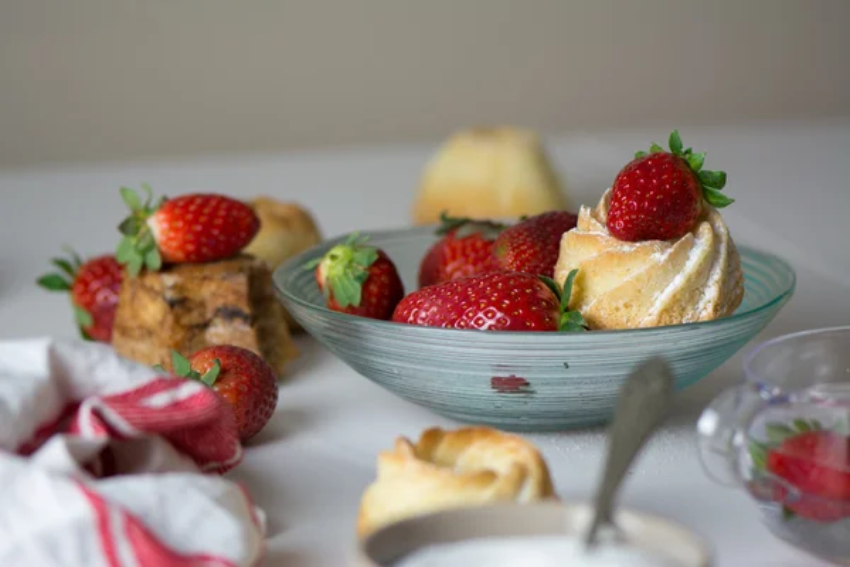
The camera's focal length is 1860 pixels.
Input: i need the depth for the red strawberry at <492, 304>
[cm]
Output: ~65.5cm
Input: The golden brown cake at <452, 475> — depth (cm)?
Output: ~55.8cm
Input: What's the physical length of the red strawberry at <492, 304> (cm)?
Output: ~6.5cm
